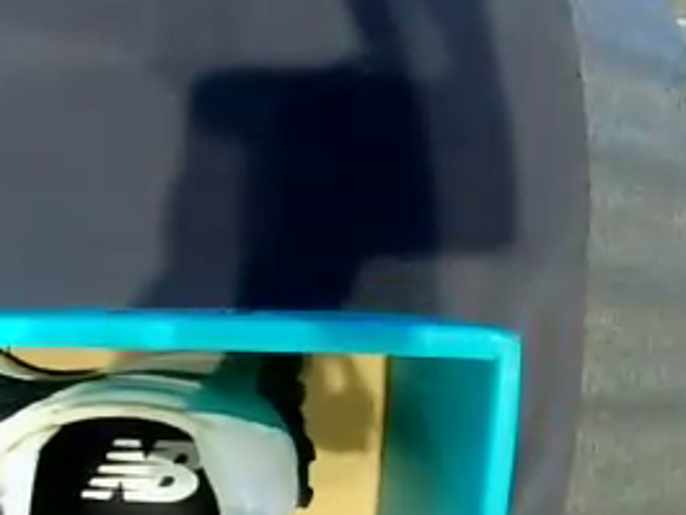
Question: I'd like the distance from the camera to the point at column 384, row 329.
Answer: 149mm.

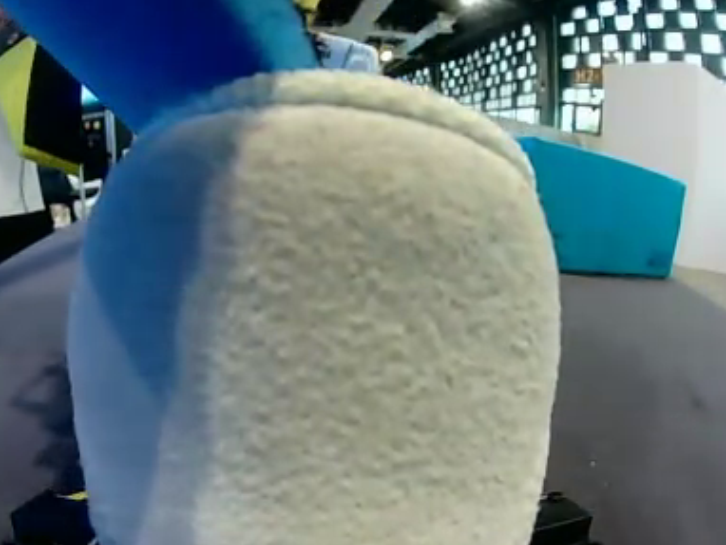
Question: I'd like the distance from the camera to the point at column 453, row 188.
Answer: 51mm.

